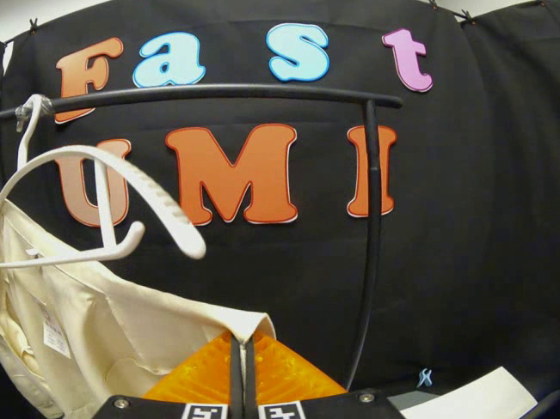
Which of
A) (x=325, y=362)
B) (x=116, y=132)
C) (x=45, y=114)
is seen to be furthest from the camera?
(x=325, y=362)

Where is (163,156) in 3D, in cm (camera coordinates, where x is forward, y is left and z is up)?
(74.0, 33.8, 17.7)

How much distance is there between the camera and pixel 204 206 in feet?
2.45

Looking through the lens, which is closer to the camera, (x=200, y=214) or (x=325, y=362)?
(x=200, y=214)

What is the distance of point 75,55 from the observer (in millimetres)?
694

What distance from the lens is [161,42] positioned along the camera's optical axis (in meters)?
0.74

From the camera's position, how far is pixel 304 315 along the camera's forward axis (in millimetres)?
857

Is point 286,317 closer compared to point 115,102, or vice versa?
point 115,102

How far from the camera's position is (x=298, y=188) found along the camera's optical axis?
0.78 metres

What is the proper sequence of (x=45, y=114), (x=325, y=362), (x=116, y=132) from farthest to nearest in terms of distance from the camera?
(x=325, y=362) → (x=116, y=132) → (x=45, y=114)

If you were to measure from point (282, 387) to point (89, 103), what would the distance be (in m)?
0.32

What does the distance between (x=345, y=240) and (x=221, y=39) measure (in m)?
0.86

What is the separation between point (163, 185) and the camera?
74.5 centimetres

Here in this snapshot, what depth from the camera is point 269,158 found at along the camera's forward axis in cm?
74.6

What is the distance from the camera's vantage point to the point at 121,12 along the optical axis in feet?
2.34

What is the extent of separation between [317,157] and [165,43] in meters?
0.71

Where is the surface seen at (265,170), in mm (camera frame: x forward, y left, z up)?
(749, 39, 122)

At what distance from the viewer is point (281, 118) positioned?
76.3 cm

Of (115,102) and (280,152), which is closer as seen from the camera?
(115,102)

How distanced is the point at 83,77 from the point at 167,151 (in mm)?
536

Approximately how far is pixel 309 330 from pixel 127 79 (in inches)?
46.74

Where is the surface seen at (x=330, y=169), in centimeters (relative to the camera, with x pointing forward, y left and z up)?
(78.0, -15.0, 12.9)

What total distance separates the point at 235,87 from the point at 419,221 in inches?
31.26
